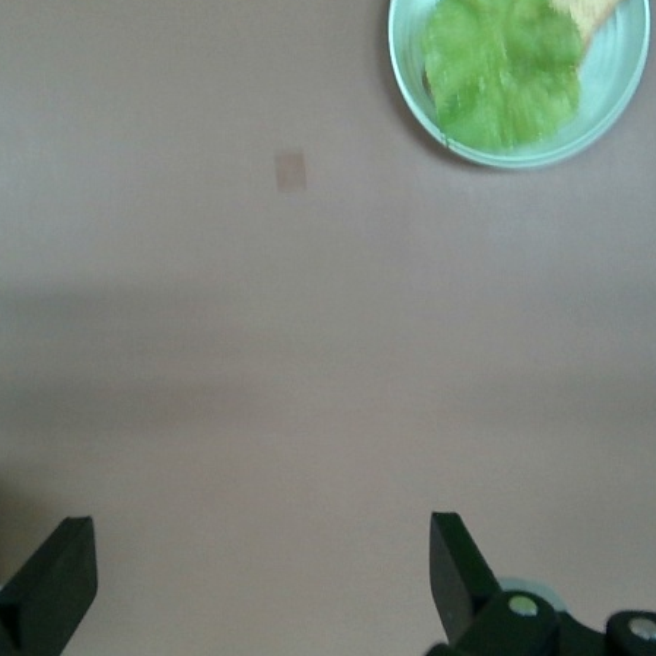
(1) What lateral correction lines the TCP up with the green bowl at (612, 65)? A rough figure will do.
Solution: 10 in to the right.
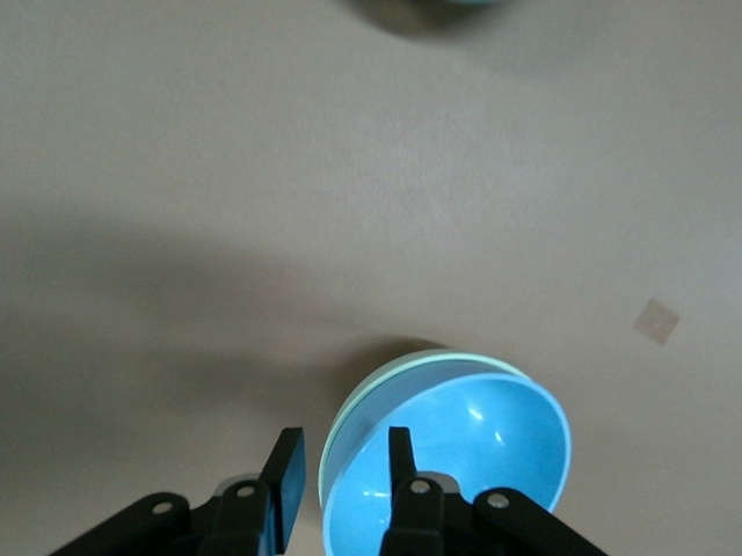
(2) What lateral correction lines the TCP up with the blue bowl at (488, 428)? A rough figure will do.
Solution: 3 in to the right.
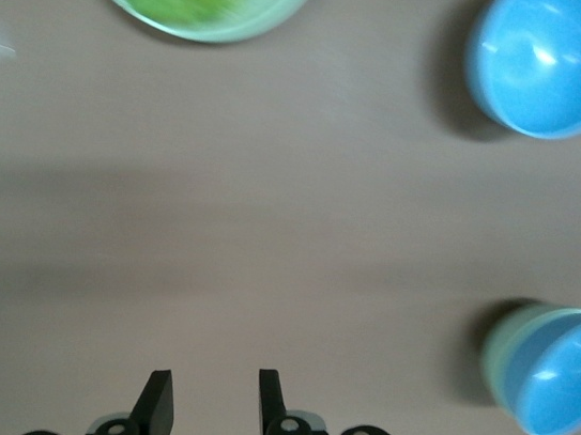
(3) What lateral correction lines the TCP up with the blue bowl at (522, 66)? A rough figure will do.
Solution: 10 in to the right.
